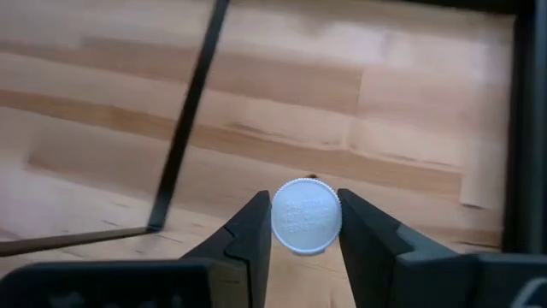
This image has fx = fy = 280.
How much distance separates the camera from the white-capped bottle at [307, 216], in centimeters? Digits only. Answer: 9.8
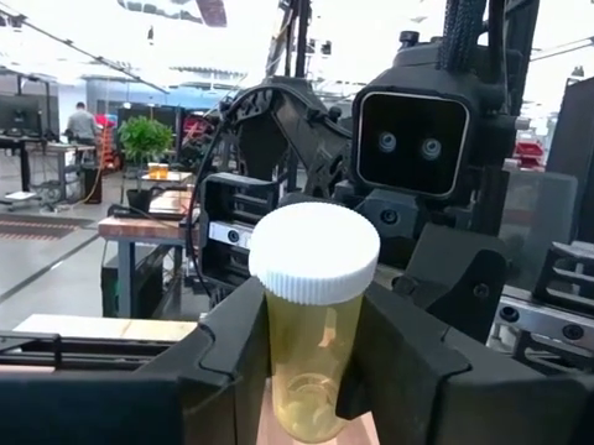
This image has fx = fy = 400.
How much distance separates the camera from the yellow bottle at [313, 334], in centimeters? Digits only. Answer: 8.8
